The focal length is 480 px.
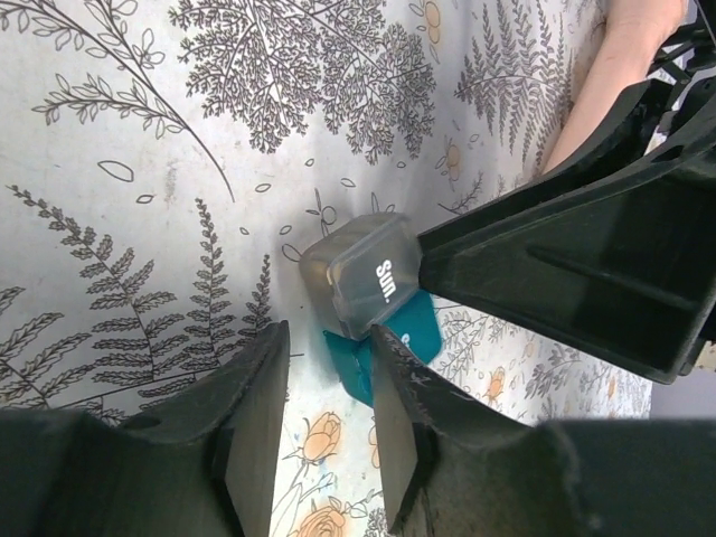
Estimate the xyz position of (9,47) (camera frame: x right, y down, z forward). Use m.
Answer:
(-0.071, -0.045, 0.094)

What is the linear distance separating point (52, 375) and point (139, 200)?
0.148 feet

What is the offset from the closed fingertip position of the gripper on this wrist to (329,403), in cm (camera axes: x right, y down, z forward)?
(-0.1, 2.8, 2.4)

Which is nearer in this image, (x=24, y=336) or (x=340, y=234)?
(x=24, y=336)

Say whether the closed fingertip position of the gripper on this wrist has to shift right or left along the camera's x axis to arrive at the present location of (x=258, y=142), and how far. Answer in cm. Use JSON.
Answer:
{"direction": "left", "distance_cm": 2.0}

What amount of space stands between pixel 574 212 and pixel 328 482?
127 mm

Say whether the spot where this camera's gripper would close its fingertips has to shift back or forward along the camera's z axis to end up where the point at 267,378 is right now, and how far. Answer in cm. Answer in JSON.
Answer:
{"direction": "back", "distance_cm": 5.2}

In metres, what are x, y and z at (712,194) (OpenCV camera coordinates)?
(0.106, -0.022, 0.148)

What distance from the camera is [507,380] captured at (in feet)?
0.95

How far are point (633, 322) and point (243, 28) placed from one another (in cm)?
15.0

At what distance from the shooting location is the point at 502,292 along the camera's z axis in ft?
0.52

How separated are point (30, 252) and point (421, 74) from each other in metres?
0.16

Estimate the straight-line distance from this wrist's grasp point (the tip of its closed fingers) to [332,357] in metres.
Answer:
0.02

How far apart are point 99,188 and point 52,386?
4.6cm

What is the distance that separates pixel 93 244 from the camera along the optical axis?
0.356 feet

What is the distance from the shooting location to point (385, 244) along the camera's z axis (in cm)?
15.1

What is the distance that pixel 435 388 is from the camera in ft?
0.30

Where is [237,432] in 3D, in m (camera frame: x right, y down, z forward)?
(-0.018, 0.025, 0.071)

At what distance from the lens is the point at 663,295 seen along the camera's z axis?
150 millimetres

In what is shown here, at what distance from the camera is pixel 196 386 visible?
0.09m

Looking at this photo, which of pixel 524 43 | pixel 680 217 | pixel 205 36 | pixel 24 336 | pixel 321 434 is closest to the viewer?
pixel 24 336

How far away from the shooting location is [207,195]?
0.427ft

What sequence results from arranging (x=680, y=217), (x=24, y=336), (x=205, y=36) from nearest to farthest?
(x=24, y=336) → (x=205, y=36) → (x=680, y=217)

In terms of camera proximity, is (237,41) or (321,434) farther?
(321,434)

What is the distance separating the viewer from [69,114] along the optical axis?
0.10 meters

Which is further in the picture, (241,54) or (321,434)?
(321,434)

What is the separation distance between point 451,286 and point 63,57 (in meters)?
0.12
